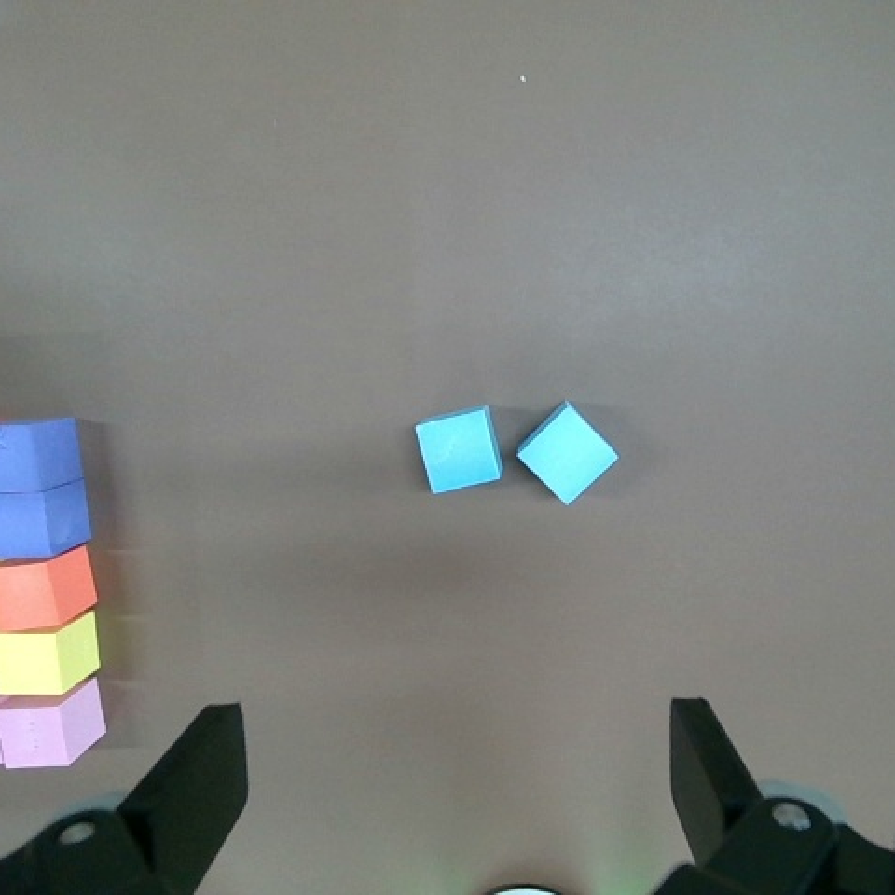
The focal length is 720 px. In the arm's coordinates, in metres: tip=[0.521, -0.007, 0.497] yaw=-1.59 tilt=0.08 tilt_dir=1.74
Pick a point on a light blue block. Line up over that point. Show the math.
Light blue block: at (565, 452)
Where the gripper would land: (531, 451)
Error right in the image ≈ 0.029 m
Error up in the image ≈ -0.001 m
Image right, in the arm's axes = (cos(yaw), sin(yaw)) = (cos(-1.59), sin(-1.59)) = (-0.019, -1.000)
Image up, in the arm's axes = (-sin(yaw), cos(yaw)) = (1.000, -0.019)
Move = error right × image right + error up × image up = 0.029 × (-0.019, -1.000) + (-0.001) × (1.000, -0.019) = (-0.002, -0.029) m
Target = tip + move = (0.521, -0.007) + (-0.002, -0.029) = (0.519, -0.036) m
Distance to move = √((-0.002)² + (-0.029)²) = 0.029 m
Already lined up (within 0.02 m)? 0.029 ≥ 0.02, so no
